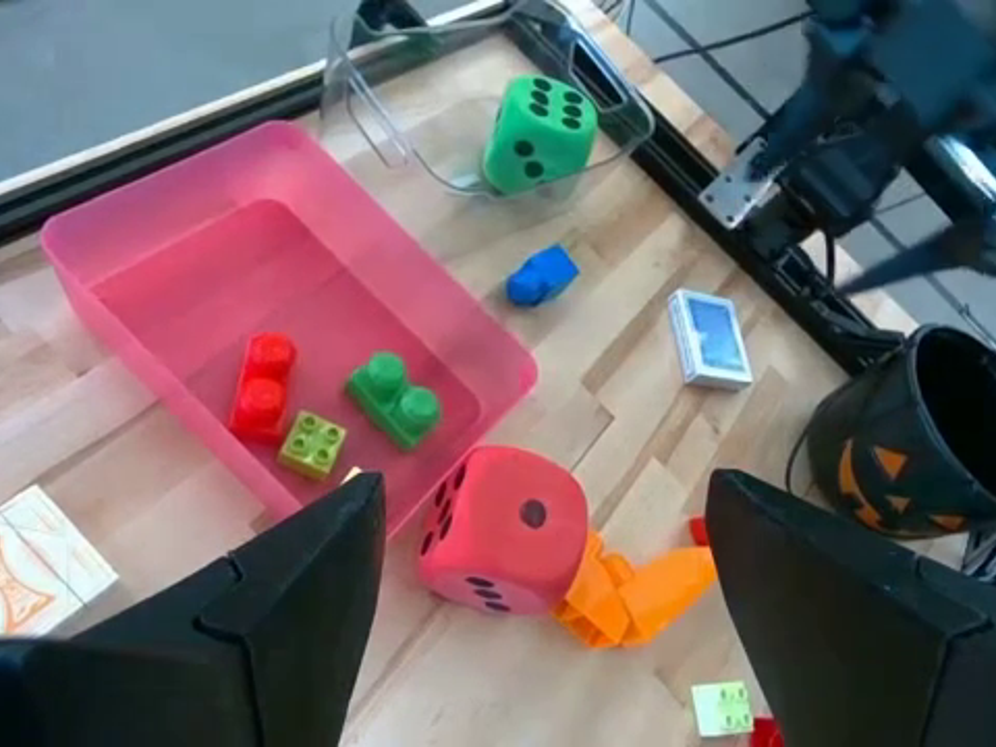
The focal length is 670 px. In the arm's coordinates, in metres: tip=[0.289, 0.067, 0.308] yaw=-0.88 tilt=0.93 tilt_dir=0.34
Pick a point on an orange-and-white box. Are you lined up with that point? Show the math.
Orange-and-white box: pixel (17, 571)
Where the gripper would land if lowered straight down: (269, 674)
Error right in the image ≈ -0.129 m
Error up in the image ≈ 0.039 m
Image right, in the arm's axes = (cos(yaw), sin(yaw)) = (cos(-0.88), sin(-0.88)) = (0.637, -0.771)
Image up, in the arm's axes = (-sin(yaw), cos(yaw)) = (0.771, 0.637)
Move = error right × image right + error up × image up = -0.129 × (0.637, -0.771) + 0.039 × (0.771, 0.637) = (-0.052, 0.124) m
Goal = tip + move = (0.289, 0.067) + (-0.052, 0.124) = (0.237, 0.191) m
Distance to move = √((-0.052)² + 0.124²) = 0.134 m
Lined up (within 0.02 m)? 0.134 ≥ 0.02, so no
